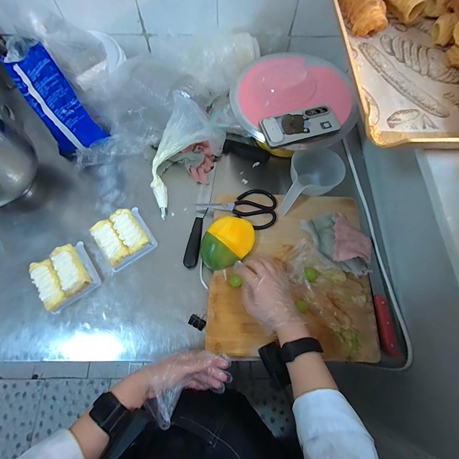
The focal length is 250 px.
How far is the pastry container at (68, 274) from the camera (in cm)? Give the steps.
Edge pixels: (37, 290), (92, 262)
True size across the view ≈ 13.2 cm
Apparent size = sqrt((92 - 37)^2 + (290 - 262)^2) = 62 px
Distance from the camera = focal length * true size / apparent size = 250 * 13.2 / 62 = 53.2 cm
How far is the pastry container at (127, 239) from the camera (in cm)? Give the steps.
Edge pixels: (100, 251), (145, 224)
True size across the view ≈ 11.9 cm
Apparent size = sqrt((145 - 100)^2 + (251 - 224)^2) = 52 px
Distance from the camera = focal length * true size / apparent size = 250 * 11.9 / 52 = 57.2 cm
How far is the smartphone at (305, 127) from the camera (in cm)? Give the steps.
Edge pixels: (263, 136), (336, 118)
True size across the view ≈ 16.1 cm
Apparent size = sqrt((336 - 263)^2 + (136 - 118)^2) = 75 px
Distance from the camera = focal length * true size / apparent size = 250 * 16.1 / 75 = 53.7 cm
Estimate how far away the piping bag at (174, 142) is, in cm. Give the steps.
Edge pixels: (198, 105), (163, 220)
True size across the view ≈ 27.8 cm
Apparent size = sqrt((198 - 163)^2 + (220 - 105)^2) = 120 px
Distance from the camera = focal length * true size / apparent size = 250 * 27.8 / 120 = 57.9 cm
